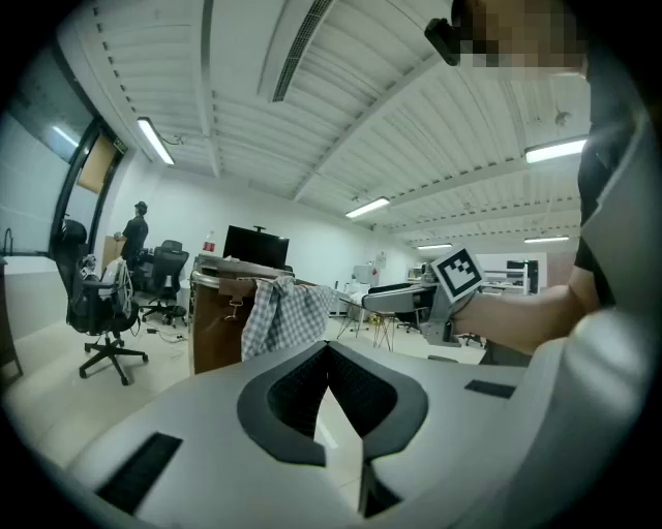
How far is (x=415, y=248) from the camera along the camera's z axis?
5640mm

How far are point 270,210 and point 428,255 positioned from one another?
5415mm

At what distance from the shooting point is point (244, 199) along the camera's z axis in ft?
9.971

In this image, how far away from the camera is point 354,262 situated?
4394 mm

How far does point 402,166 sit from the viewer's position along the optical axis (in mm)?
2122

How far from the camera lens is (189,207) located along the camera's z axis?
2455 mm

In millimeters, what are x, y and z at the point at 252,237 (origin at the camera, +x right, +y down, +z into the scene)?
(-1475, -482, 2849)

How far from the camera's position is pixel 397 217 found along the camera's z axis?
158.99 inches

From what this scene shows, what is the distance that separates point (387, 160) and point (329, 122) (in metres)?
1.045

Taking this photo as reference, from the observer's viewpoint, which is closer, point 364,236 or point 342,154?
point 342,154

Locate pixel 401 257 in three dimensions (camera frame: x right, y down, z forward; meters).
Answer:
(2.672, -0.148, 5.391)

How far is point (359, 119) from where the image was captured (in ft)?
4.645

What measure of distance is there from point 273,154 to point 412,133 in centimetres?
209.6

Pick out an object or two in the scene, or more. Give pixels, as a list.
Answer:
- cloth [287,315]

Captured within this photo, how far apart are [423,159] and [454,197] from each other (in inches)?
51.43

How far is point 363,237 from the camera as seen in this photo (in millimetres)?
4608

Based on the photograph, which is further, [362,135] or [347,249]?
[347,249]
